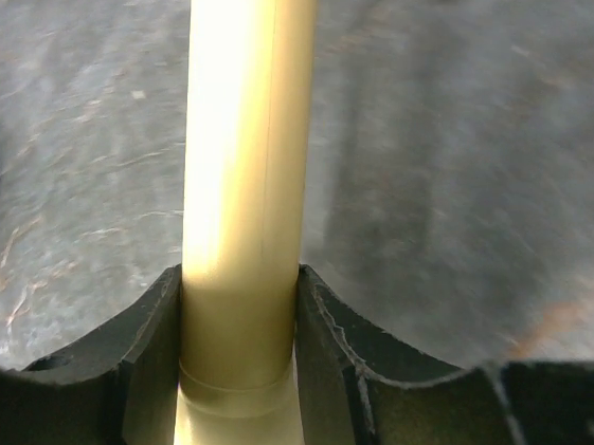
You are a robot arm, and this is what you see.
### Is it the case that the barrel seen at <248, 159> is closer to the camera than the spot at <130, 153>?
yes

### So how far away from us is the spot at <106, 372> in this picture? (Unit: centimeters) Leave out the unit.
6.3

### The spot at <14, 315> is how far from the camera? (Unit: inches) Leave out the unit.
11.3

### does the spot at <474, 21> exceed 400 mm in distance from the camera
no

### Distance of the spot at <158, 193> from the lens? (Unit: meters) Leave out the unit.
0.221

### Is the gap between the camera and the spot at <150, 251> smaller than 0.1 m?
no

